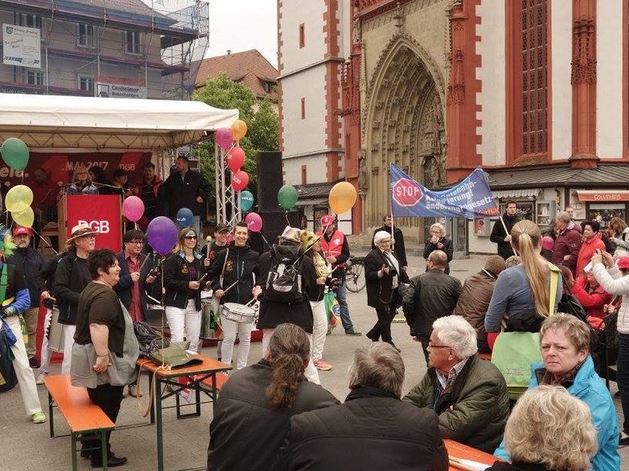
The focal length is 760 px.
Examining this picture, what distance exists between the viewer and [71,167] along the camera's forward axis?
17070mm

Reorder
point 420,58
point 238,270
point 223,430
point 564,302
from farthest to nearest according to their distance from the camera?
point 420,58 → point 238,270 → point 564,302 → point 223,430

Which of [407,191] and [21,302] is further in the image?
[407,191]

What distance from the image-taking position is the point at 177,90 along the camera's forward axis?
48.2 meters

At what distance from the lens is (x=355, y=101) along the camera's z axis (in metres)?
39.3

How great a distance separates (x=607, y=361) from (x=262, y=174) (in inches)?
345

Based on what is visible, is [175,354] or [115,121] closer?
[175,354]

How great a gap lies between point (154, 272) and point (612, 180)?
19.9 meters

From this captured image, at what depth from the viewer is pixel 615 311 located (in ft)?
26.2

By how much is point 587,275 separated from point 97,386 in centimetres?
534

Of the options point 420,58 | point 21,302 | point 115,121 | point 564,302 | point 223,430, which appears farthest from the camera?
point 420,58

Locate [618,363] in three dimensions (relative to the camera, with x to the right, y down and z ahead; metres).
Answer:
(2.65, 1.12, 6.58)

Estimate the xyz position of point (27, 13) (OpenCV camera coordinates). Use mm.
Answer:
(-16251, -12567, 43489)

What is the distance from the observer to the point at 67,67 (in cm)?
4542

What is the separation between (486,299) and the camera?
6801mm

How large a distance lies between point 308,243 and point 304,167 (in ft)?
122

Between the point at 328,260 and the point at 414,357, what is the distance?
184 centimetres

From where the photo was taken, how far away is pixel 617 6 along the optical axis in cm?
2623

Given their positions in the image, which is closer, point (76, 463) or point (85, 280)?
point (76, 463)

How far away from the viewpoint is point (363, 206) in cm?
3939

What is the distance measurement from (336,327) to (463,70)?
63.2ft

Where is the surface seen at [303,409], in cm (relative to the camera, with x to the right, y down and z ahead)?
(-6, 92, 404)

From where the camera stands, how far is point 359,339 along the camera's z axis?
12385 mm
